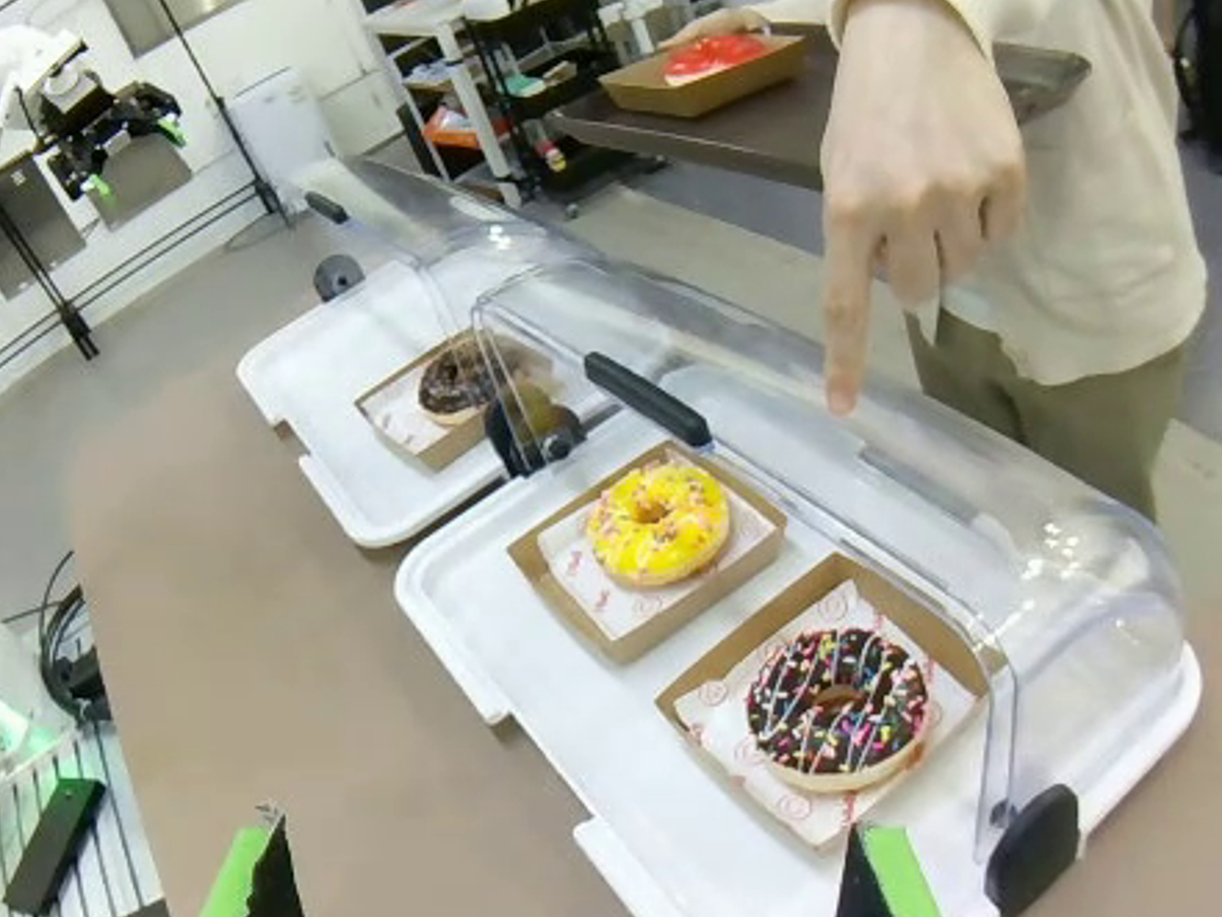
the cardboard tray @ (525, 549) to the yellow donut @ (660, 524) straight line ... 0.098 m
distance camera to the cardboard tray @ (525, 549) ... 0.671 m
measured depth of the yellow donut @ (660, 524) ... 0.624 m
